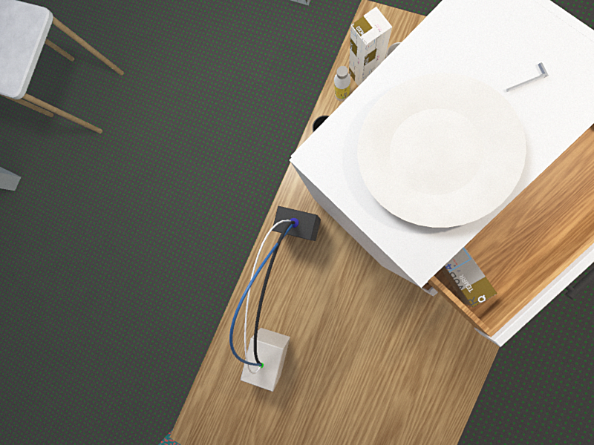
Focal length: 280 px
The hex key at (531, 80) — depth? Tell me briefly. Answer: Maybe 0.415m.
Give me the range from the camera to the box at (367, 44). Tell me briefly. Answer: Roughly 0.689m from the viewpoint.
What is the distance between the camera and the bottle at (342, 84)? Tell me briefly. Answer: About 0.800m.
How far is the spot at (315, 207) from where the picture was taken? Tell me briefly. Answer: Roughly 0.878m from the viewpoint.
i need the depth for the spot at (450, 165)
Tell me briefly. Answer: Estimated at 0.425m.
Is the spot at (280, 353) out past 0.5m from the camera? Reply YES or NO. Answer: YES
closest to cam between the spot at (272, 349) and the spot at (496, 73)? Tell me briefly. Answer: The spot at (496, 73), I think.
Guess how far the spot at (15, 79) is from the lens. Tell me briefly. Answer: The spot at (15, 79) sits about 1.290m away.
